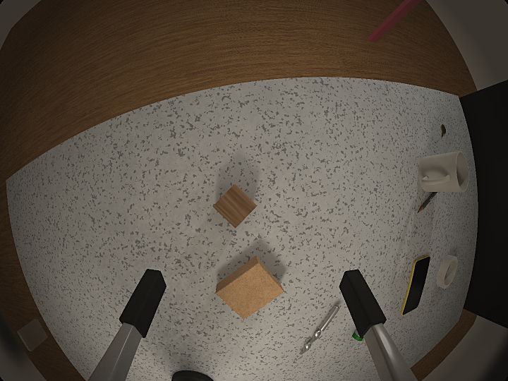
the drill bit near (321, 328) position wrt fingertips (inches) = right by 4.8 / down by 9.9 / forward by 4.0
planar TCP move to the mug near (444, 169) (inches) = right by 14.1 / up by 1.0
claw alignment to the box near (249, 288) (inches) = left by 0.2 / down by 5.3
the block near (234, 206) L-R distance from jaws (inches) = left by 0.9
jaw tip to the pencil near (427, 201) distance (inches) = 17.1
the box near (249, 288) depth along approach from fingertips (inches) = 4.4
